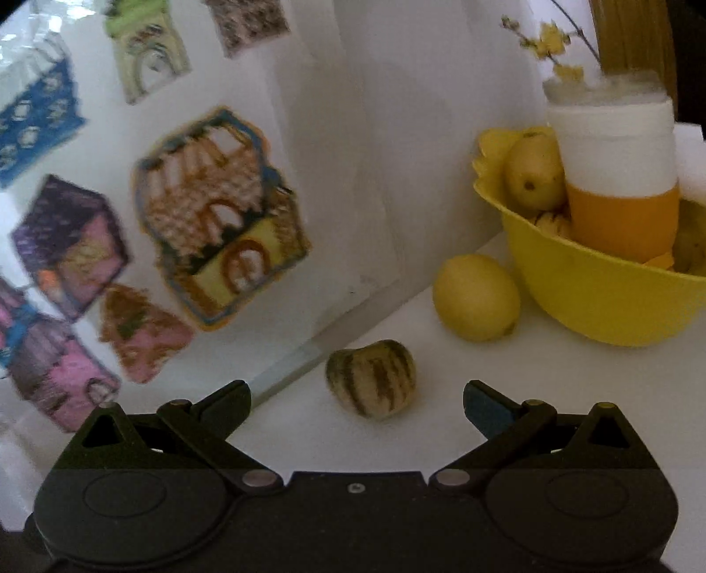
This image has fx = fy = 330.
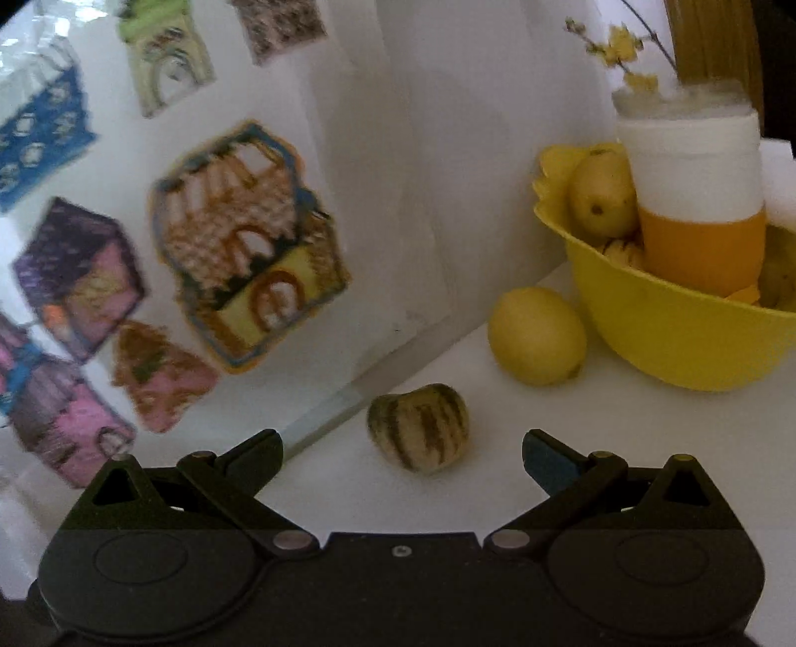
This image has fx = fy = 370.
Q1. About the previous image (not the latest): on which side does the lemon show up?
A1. right

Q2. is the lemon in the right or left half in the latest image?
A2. right

